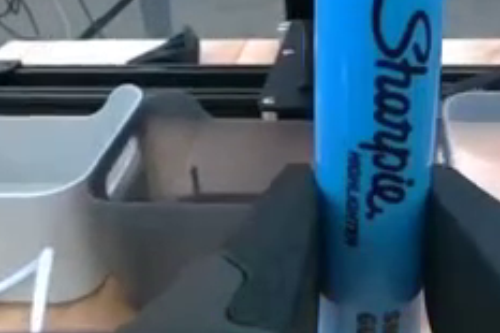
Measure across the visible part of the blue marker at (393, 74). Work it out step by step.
Real size: about 1.6 cm
Edge pixels: (317, 74), (439, 75)
Apparent size = sqrt((439 - 317)^2 + (75 - 74)^2) = 122 px
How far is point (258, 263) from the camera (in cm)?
7.3
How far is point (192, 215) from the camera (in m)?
0.349
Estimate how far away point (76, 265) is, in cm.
39.2
